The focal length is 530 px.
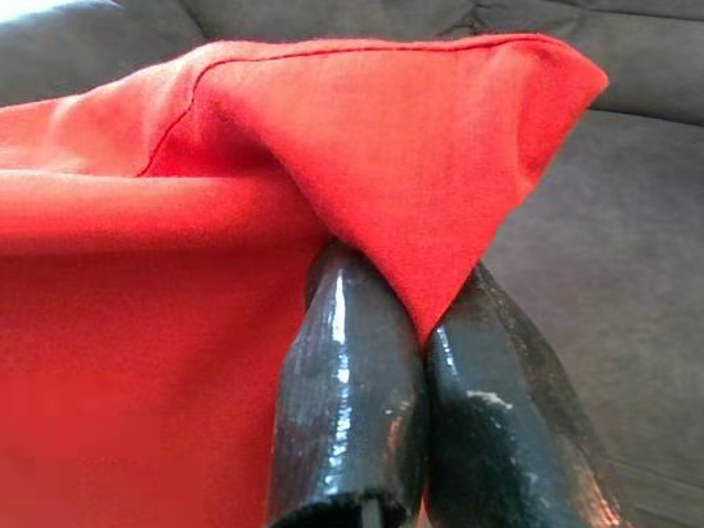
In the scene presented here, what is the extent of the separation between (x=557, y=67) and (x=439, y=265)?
3.2cm

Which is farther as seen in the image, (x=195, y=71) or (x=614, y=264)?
(x=614, y=264)

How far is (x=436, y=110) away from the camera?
0.07 meters

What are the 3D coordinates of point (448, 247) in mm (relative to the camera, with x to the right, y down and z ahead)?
(12, -2, 65)

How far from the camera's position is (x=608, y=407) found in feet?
1.50

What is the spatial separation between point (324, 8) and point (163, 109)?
2.786ft

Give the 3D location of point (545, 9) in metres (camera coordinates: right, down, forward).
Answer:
(0.277, -0.365, 0.764)

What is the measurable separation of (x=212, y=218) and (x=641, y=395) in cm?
47.2

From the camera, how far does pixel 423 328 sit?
6.3 centimetres

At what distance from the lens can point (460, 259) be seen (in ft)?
0.21

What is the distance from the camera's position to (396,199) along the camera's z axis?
0.216 feet

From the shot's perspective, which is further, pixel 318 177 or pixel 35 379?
pixel 35 379

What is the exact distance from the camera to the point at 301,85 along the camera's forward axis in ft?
0.23

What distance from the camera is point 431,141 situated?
0.221 feet

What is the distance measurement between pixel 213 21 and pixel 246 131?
957 millimetres

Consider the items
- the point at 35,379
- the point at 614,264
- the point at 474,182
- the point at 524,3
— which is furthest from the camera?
the point at 524,3

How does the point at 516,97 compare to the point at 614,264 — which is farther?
the point at 614,264

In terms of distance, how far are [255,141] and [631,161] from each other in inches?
26.69

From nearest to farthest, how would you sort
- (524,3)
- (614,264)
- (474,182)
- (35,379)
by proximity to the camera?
(474,182), (35,379), (614,264), (524,3)

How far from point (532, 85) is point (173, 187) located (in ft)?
0.18

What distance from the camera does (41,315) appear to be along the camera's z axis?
10.4 centimetres

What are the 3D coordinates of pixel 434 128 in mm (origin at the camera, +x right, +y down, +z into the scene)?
(10, -17, 68)

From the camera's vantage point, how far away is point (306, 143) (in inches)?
2.70
